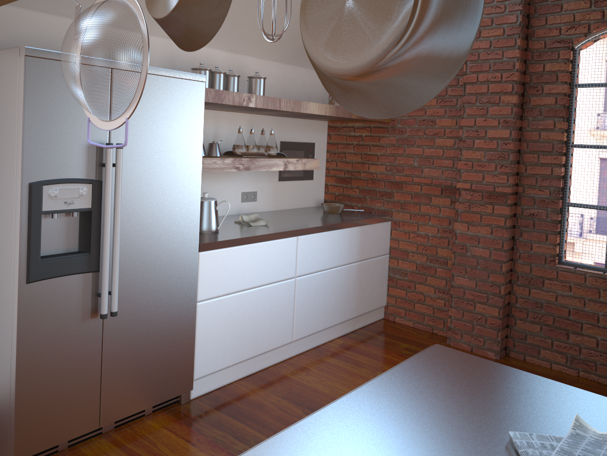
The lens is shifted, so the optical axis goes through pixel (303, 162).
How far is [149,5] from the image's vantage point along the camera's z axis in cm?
83

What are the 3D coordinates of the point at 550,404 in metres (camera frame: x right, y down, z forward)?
(0.54, 0.53, 1.13)

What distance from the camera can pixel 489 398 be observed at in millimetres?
1146

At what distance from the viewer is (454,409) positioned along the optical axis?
1089mm

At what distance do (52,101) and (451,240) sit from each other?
2948mm

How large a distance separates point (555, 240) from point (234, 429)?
7.75 ft

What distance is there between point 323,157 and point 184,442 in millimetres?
2745

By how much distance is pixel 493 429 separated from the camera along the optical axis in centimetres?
102

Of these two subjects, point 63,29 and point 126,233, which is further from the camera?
point 63,29

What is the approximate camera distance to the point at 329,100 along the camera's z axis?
4.14 metres

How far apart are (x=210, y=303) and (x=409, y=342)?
1709 mm

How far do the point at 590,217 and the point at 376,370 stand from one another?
14.4 ft

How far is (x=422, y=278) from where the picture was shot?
413 centimetres

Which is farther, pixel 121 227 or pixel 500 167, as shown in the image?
pixel 500 167

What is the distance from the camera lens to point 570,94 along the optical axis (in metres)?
3.51

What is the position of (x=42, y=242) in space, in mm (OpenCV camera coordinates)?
(-1112, 342, 2226)

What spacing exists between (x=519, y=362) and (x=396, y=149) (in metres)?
1.79

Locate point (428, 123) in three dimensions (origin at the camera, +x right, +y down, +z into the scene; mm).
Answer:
(985, -307, 4099)

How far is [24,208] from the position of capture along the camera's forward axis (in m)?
2.11

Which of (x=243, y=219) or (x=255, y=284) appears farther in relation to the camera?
(x=243, y=219)

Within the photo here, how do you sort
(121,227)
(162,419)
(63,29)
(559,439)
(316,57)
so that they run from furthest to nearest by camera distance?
(63,29) > (162,419) > (121,227) > (559,439) > (316,57)

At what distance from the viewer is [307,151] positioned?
456 centimetres

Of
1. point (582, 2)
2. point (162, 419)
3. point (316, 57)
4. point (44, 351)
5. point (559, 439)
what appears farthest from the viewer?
point (582, 2)
